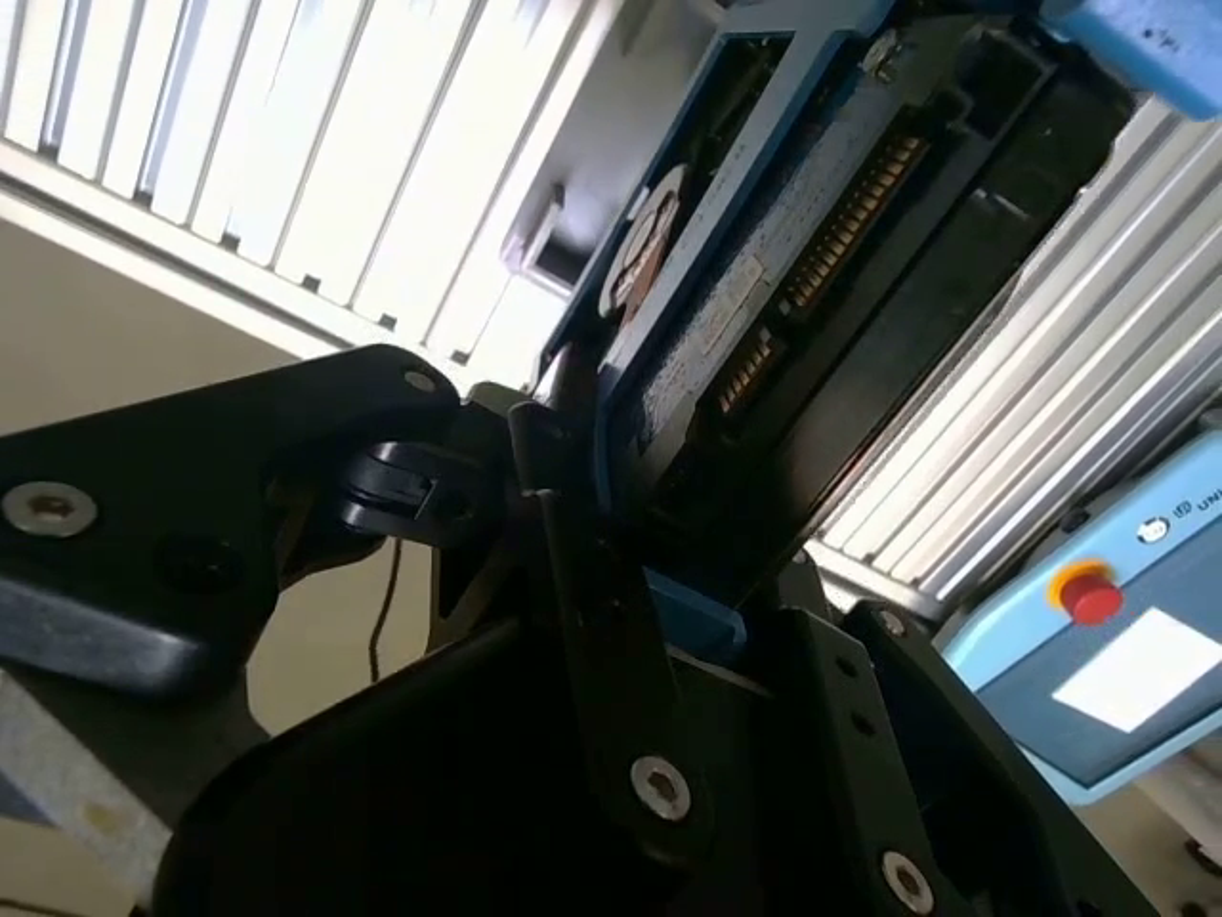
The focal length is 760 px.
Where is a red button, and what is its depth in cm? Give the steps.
Position in the image: (1093, 600)
Edges: (1076, 577), (1108, 620)
Apparent size = √((1108 - 1076)² + (620 - 577)²) = 54 px
Actual size ≈ 2.9 cm
Depth = focal length × actual size / apparent size = 760 × 2.9 / 54 = 40.8 cm
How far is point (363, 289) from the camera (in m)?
0.377
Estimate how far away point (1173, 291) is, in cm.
38.3
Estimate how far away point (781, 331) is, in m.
0.101
